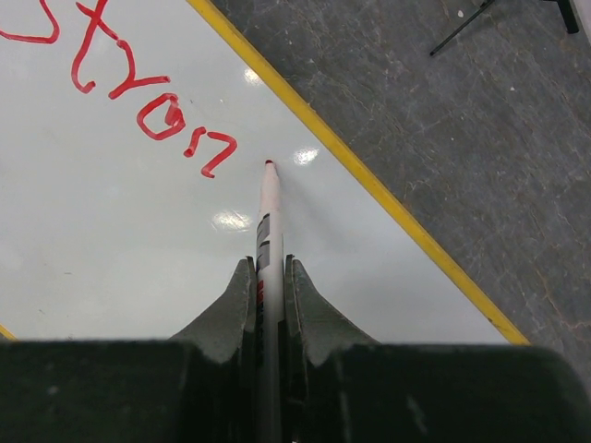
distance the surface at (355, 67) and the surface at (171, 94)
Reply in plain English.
Somewhere around 10.4 inches.
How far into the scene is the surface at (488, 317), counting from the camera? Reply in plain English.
It's about 7.5 inches away.
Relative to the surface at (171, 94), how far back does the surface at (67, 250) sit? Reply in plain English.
Roughly 2.2 inches.
